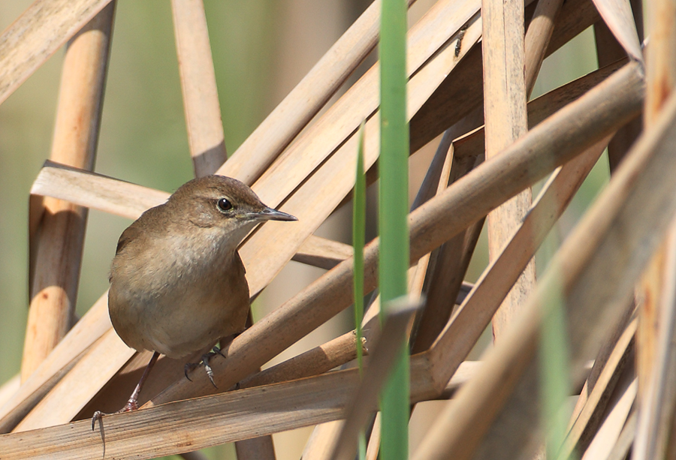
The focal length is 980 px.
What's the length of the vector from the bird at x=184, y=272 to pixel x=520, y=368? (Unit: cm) 18.1 centimetres
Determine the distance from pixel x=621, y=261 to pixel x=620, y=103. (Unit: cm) 4.6 centimetres
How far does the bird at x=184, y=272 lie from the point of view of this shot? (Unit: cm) 36.9 centimetres
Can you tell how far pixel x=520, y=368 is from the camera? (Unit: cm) 21.8 centimetres
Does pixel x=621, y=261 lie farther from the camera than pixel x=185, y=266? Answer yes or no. no
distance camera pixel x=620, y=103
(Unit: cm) 24.2 centimetres
